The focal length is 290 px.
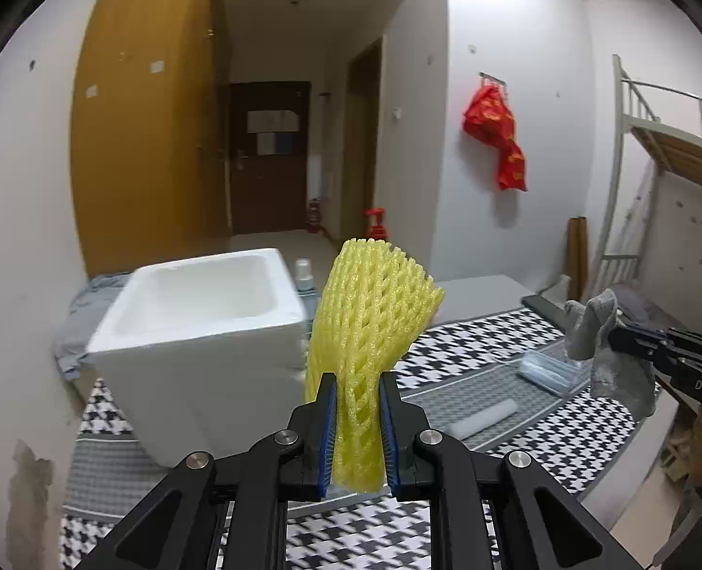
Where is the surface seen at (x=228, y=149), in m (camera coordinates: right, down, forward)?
(-1.544, -1.736, 3.190)

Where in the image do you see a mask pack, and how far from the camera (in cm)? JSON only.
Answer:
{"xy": [550, 369], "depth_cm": 34.1}

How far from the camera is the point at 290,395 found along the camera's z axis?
0.749 feet

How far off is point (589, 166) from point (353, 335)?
272.7 cm

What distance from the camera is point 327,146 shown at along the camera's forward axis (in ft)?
10.590

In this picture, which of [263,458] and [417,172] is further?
[417,172]

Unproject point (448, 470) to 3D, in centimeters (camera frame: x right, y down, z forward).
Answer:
(2.4, 4.6, 6.0)

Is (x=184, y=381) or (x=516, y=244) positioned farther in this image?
(x=516, y=244)

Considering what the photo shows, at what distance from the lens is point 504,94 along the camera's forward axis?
1244mm

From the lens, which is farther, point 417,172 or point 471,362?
point 417,172

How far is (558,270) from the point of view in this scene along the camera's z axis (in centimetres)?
201.6

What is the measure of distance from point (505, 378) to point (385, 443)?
1.205 ft

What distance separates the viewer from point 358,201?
2.886 metres

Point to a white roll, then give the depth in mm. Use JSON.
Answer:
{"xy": [483, 417], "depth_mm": 297}

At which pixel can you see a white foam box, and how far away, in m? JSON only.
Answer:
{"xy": [198, 327], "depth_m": 0.186}

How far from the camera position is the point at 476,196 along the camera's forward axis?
1.473m

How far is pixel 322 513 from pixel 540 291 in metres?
2.246

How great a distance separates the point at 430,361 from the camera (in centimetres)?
40.9

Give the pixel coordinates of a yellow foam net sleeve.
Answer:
(369, 317)

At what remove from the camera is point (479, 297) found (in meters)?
0.605

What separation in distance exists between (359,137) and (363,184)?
48.1 cm
